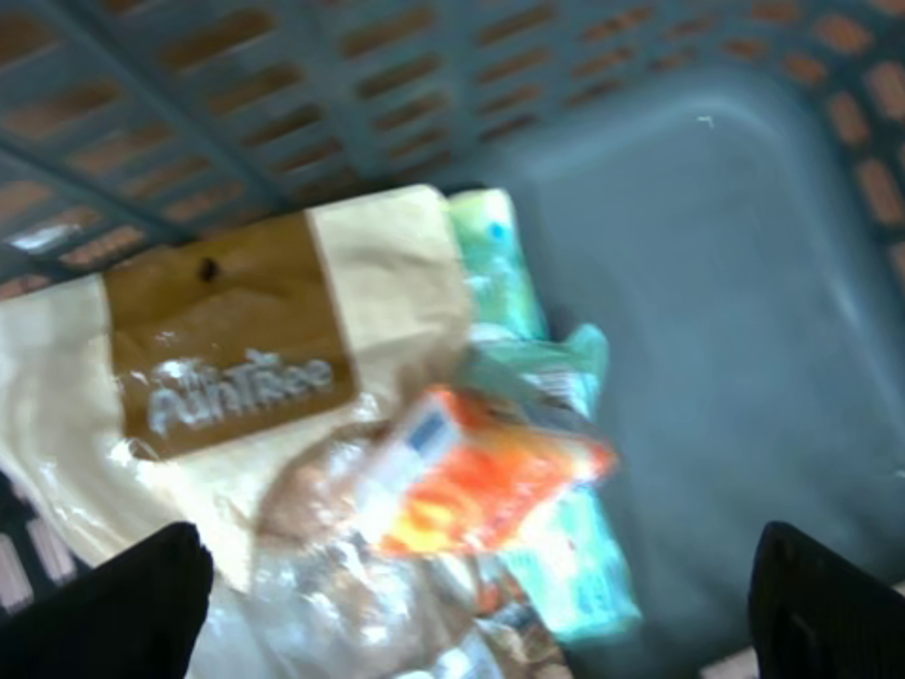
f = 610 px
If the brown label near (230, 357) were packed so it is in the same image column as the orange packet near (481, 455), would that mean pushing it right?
Yes.
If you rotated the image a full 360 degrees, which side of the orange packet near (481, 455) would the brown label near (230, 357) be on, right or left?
Left.
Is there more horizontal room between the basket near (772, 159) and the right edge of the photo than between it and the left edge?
No.
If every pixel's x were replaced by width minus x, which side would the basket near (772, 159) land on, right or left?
Left.
